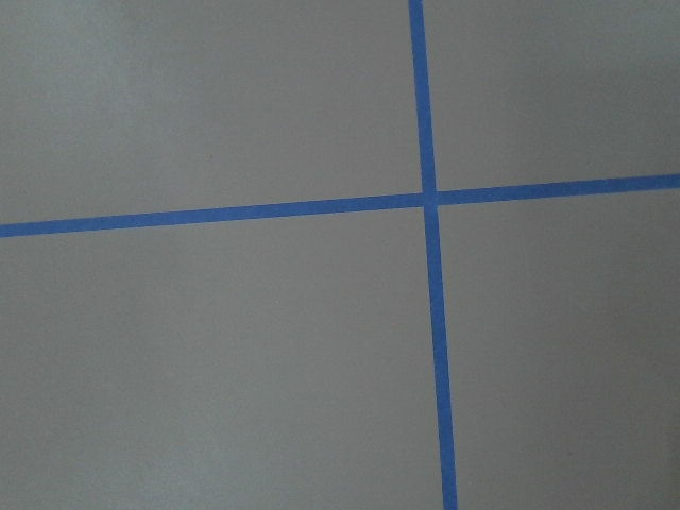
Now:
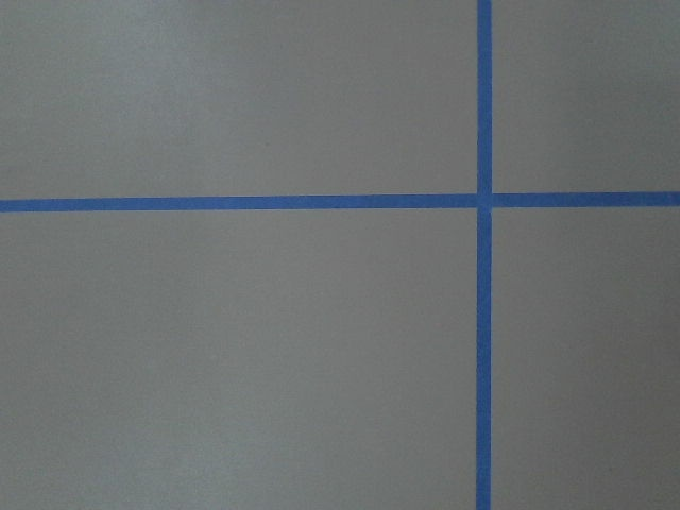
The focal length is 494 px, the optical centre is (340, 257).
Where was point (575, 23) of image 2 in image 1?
[505, 20]
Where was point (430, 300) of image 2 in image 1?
[384, 301]
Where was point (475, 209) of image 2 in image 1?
[422, 208]
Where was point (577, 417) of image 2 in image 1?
[533, 404]
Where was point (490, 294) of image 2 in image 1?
[441, 291]
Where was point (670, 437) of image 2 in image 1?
[623, 416]
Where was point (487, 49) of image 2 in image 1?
[422, 50]
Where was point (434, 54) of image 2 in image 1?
[370, 58]
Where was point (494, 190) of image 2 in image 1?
[438, 188]
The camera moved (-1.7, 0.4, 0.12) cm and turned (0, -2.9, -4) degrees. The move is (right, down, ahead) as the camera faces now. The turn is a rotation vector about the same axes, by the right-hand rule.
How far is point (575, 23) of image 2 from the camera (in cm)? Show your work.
Same point in image 1: (505, 20)
Lens distortion: small
Corrected for the turn = (505, 20) rotated by (0, 2.9, 4) degrees = (550, 29)
Shift in x = 550 − 575 = -25 px
Pixels from centre = 550 − 340 = 210 px
Depth = (focal length × move right − pixels from centre × move ahead) / shift = (494 × (-1.7) − 210 × 0.12) / (-25) = (-839.8 − 25.2) / (-25) = -865 / (-25) = 34.6 cm
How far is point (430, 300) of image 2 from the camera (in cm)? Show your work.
Same point in image 1: (384, 301)
Lens distortion: small
Corrected for the turn = (384, 301) rotated by (0, 2.9, 4) degrees = (406, 305)
Shift in x = 406 − 430 = -24 px
Pixels from centre = 406 − 340 = 66 px
Depth = (focal length × move right − pixels from centre × move ahead) / shift = (494 × (-1.7) − 66 × 0.12) / (-24) = (-839.8 − 7.92) / (-24) = -847.72 / (-24) = 35.3 cm
